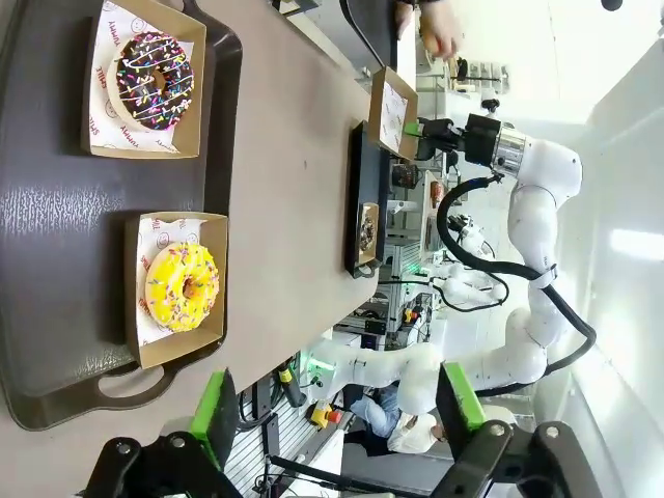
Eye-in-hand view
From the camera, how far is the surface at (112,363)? 311 millimetres or so.
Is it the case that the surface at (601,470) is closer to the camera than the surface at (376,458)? Yes
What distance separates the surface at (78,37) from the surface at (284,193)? Approximately 408 millimetres.
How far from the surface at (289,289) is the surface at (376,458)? Around 3410 millimetres.
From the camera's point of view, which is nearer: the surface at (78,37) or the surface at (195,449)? The surface at (195,449) is nearer the lens.
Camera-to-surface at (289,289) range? That's 651 millimetres.
